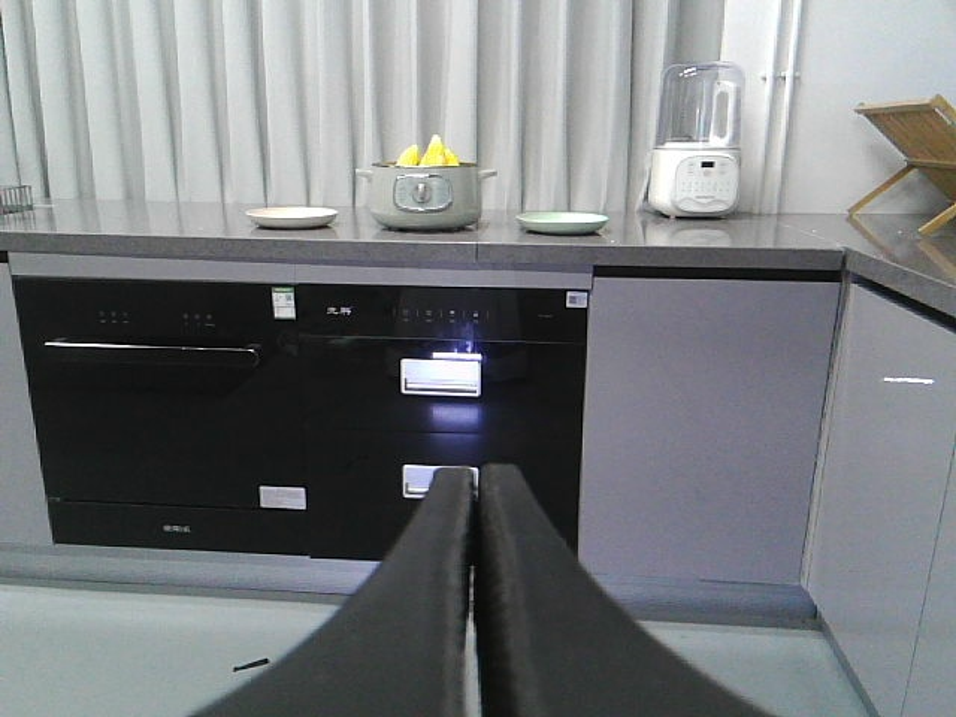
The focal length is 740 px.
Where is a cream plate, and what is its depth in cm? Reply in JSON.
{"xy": [293, 217], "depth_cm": 156.8}
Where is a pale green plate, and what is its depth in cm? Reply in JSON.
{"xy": [562, 223], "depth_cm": 150.3}
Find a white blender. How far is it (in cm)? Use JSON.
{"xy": [696, 142], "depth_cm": 181.0}
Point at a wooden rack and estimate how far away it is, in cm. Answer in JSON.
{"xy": [911, 156], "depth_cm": 182.5}
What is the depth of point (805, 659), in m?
1.509
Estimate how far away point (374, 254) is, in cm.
144.6
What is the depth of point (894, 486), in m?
1.193
